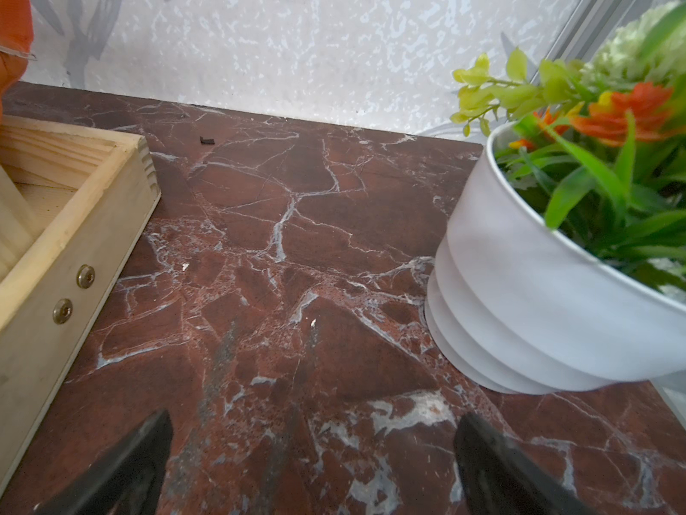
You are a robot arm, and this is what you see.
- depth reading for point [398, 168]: 13.8in.
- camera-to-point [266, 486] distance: 5.4in.
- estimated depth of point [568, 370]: 5.7in.
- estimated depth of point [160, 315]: 6.9in.
